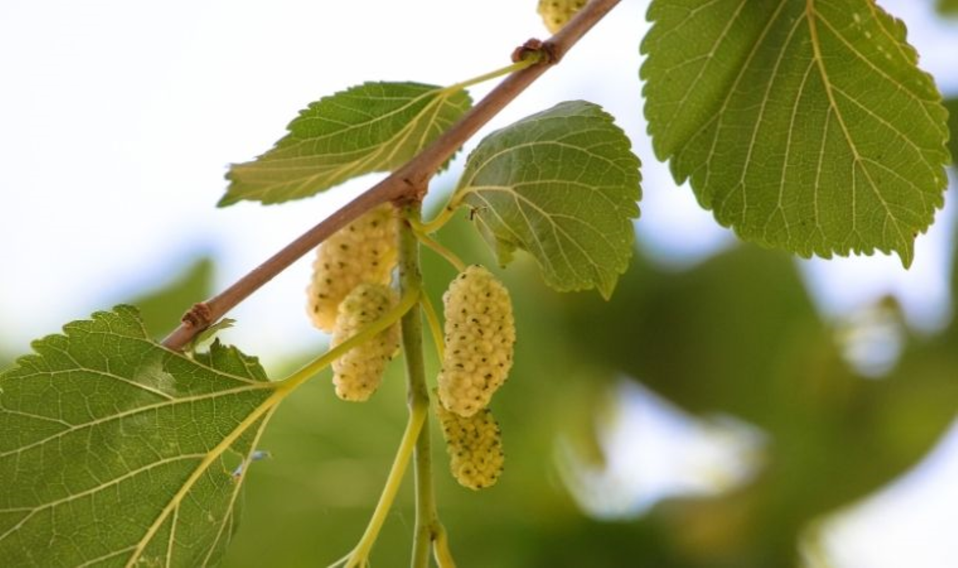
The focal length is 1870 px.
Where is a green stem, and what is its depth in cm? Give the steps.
Location: (496, 73)
Endpoints: (446, 90), (540, 57)
Size in the image = √((540 − 446)² + (90 − 57)²) = 100 px
Real size ≈ 1.4 cm
Distance = focal length × real size ÷ size in the image = 1870 × 1.4 ÷ 100 = 26.2 cm
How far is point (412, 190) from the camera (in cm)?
26.8
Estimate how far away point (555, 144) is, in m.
0.268
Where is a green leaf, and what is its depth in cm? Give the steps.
Location: (349, 140)
Endpoints: (219, 204), (463, 90)
Size in the image = √((463 − 219)² + (204 − 90)²) = 269 px
Real size ≈ 4.1 cm
Distance = focal length × real size ÷ size in the image = 1870 × 4.1 ÷ 269 = 28.5 cm
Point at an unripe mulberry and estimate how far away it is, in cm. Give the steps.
Location: (475, 341)
Endpoints: (468, 414), (483, 267)
Size in the image = √((483 − 468)² + (414 − 267)²) = 148 px
Real size ≈ 2.1 cm
Distance = focal length × real size ÷ size in the image = 1870 × 2.1 ÷ 148 = 26.5 cm
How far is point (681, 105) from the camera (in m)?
0.283
